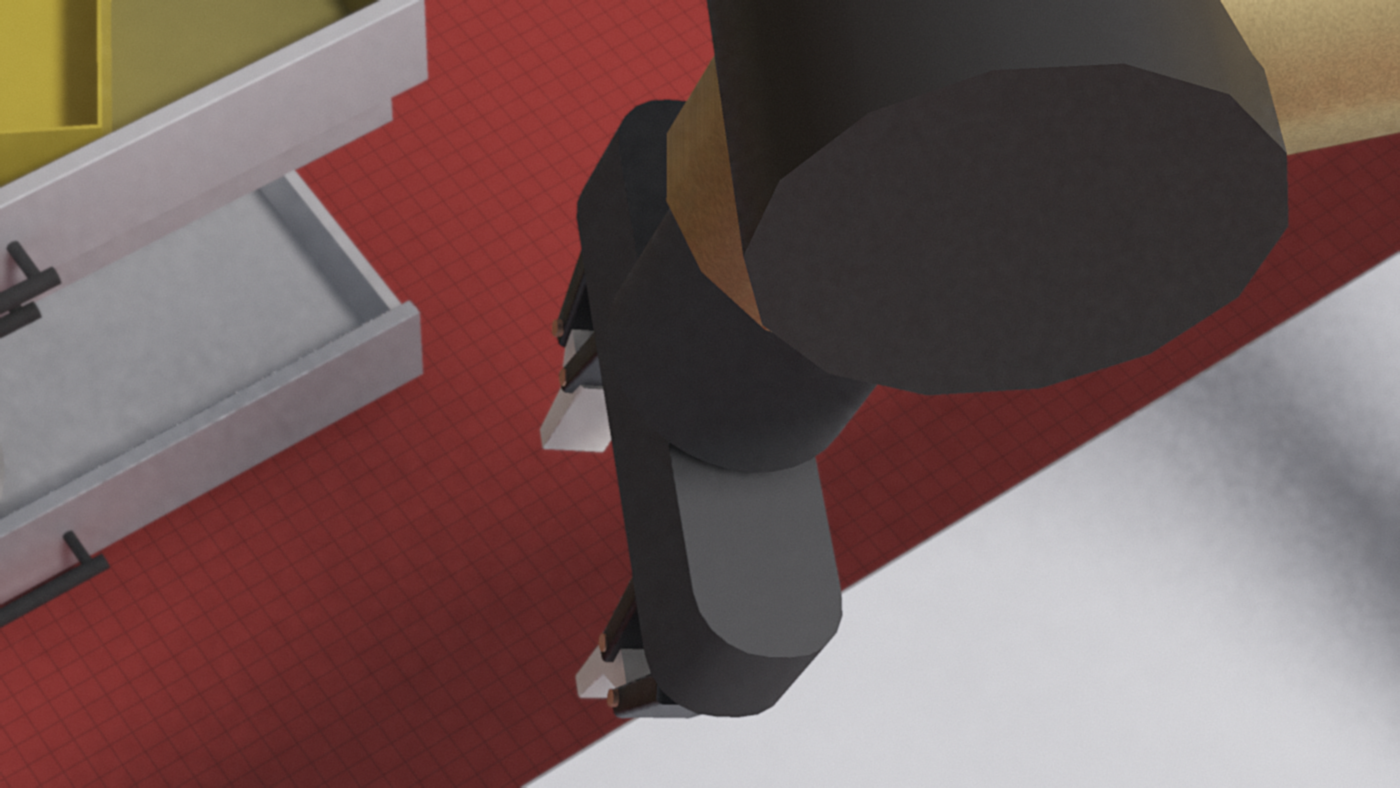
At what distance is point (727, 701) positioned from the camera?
71.9cm

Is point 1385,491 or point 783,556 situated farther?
point 1385,491

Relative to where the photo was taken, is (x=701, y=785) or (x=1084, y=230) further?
(x=701, y=785)

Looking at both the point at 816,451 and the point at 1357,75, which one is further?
the point at 816,451

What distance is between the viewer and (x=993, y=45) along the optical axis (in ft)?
1.832

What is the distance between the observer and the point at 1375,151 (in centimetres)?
224.6

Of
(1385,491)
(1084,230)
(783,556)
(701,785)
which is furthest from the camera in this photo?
(1385,491)

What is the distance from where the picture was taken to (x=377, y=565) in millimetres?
2018

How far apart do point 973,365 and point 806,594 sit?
0.100m

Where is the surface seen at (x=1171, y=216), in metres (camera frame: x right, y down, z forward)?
(0.090, -0.034, 0.598)

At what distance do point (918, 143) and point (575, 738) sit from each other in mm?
1414

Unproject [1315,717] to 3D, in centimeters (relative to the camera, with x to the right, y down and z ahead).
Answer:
(23.6, 12.4, 119.5)

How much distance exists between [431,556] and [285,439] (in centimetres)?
12.5

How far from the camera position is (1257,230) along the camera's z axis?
1.986ft

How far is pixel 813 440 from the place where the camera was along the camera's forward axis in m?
0.717

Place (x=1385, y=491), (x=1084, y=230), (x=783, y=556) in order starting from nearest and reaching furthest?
(x=1084, y=230) < (x=783, y=556) < (x=1385, y=491)

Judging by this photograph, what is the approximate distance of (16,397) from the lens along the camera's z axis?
2.066 meters

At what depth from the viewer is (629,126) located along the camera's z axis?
767 mm

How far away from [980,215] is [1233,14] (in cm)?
6.1

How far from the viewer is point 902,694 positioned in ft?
3.912

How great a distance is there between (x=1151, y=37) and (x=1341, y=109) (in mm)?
59

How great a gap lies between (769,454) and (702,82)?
0.322 ft

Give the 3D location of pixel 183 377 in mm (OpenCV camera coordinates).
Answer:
(-344, -11, 2081)
